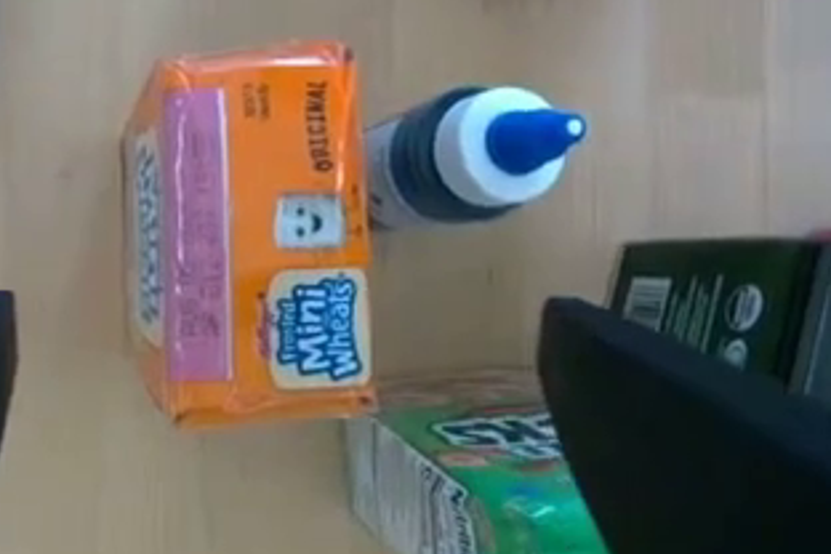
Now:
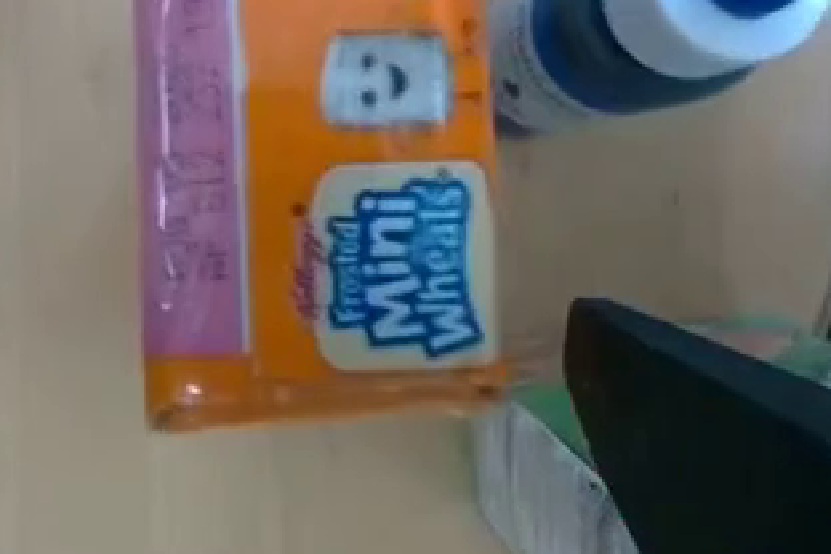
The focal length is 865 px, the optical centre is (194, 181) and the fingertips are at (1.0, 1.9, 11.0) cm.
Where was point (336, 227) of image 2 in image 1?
[282, 305]
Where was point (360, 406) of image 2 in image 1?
[292, 410]
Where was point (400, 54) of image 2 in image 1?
[318, 207]
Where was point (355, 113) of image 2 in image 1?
[292, 240]
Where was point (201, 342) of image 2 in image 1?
[203, 371]
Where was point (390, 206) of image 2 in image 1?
[311, 293]
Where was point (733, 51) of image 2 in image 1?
[509, 194]
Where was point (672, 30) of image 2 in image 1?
[473, 179]
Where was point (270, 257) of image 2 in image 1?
[244, 322]
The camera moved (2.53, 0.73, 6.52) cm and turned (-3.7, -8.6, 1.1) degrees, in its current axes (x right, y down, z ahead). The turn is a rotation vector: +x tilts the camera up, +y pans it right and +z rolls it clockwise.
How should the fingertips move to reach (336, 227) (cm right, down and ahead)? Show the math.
Match in image 1: (282, 305)
Lens distortion: small
Without the rotation = (282, 305) rotated by (3.7, 8.6, -1.1) degrees = (417, 248)
Disparity in x = 417 - 336 = 81 px
Pixels from centre = 417 - 194 = 223 px
Depth = (focal length * move right - pixels from centre * move ahead) / disparity = (865 * 2.53 - 223 * 6.52) / 81 = (2188.45 - 1453.96) / 81 = 734.49 / 81 = 9.1 cm
Right of the camera = (x - centre x) * depth / focal length = (336 - 194) * 9.1 / 865 = 1.5 cm
Down from the camera = (y - centre y) * depth / focal length = (227 - 181) * 9.1 / 865 = 0.5 cm
Offset = (right, down, depth) - fingertips = (1.5, 0.5, 9.1) - (1.0, 1.9, 11.0) = (0.5, -1.4, -1.9) cm
Would the fingertips close on that exact spot? no
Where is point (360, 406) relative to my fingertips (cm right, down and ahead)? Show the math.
Match in image 1: (292, 410)
Lens distortion: small
Without the rotation = (292, 410) rotated by (3.7, 8.6, -1.1) degrees = (428, 354)
Disparity in x = 428 - 360 = 68 px
Pixels from centre = 428 - 194 = 234 px
Depth = (focal length * move right - pixels from centre * move ahead) / disparity = (865 * 2.53 - 234 * 6.52) / 68 = (2188.45 - 1525.68) / 68 = 662.77 / 68 = 9.7 cm
Right of the camera = (x - centre x) * depth / focal length = (360 - 194) * 9.7 / 865 = 1.9 cm
Down from the camera = (y - centre y) * depth / focal length = (406 - 181) * 9.7 / 865 = 2.5 cm
Offset = (right, down, depth) - fingertips = (1.9, 2.5, 9.7) - (1.0, 1.9, 11.0) = (0.9, 0.6, -1.3) cm
Would the fingertips close on that exact spot? yes
